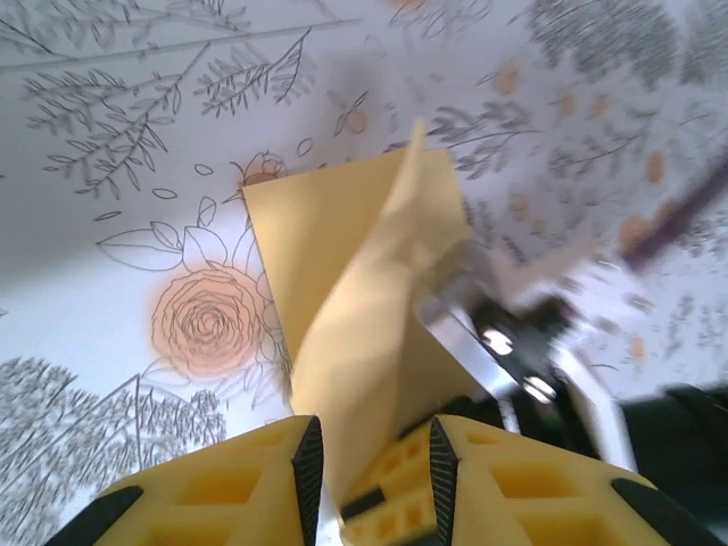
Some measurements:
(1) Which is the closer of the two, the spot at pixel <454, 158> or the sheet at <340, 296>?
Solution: the sheet at <340, 296>
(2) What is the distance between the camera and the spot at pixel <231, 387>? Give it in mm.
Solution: approximately 164 millimetres
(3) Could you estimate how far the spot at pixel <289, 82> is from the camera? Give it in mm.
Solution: approximately 170 millimetres
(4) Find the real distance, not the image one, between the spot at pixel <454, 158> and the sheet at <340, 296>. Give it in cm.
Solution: approximately 9.5 centimetres
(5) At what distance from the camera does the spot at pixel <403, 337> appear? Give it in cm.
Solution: approximately 18.5 centimetres
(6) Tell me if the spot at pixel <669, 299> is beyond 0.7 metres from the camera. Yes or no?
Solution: no
